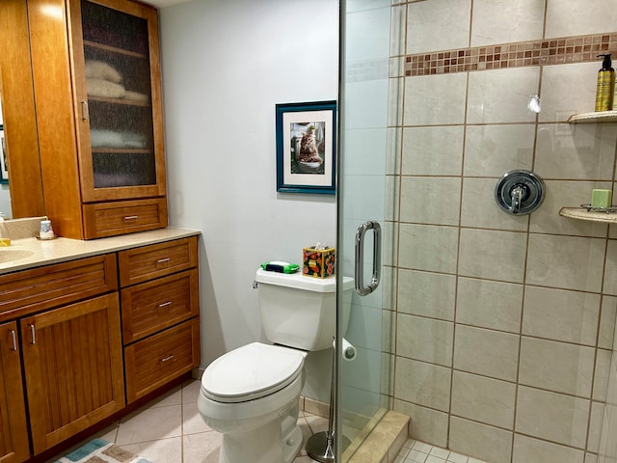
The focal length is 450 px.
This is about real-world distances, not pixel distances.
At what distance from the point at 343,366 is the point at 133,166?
5.34 feet

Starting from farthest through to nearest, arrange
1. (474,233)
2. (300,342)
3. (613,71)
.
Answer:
1. (300,342)
2. (474,233)
3. (613,71)

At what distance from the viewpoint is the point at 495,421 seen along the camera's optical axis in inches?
70.8

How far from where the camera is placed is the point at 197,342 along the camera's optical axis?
8.52ft

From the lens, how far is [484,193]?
1715 millimetres

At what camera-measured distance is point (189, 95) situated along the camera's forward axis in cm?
246

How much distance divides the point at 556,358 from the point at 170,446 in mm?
1679

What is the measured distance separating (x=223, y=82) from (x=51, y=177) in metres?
0.98

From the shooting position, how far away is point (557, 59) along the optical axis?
1535 mm

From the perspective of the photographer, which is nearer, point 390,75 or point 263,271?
point 390,75

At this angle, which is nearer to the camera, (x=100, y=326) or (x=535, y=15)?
(x=535, y=15)

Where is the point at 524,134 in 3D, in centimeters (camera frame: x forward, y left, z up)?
(162, -77, 35)

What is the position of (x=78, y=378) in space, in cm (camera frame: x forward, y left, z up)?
(197, 100, -64)

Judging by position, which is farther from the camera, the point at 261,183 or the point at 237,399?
the point at 261,183

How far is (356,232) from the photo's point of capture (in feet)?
4.81

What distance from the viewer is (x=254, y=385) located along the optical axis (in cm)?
170

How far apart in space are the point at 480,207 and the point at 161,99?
181 centimetres

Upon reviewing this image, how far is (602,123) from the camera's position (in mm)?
1500

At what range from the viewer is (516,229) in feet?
5.49

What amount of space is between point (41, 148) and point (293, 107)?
4.16 ft

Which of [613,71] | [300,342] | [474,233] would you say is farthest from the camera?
[300,342]

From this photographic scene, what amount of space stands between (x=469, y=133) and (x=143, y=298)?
1679 mm

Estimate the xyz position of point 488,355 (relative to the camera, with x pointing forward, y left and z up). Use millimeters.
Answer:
(1778, -708, -488)
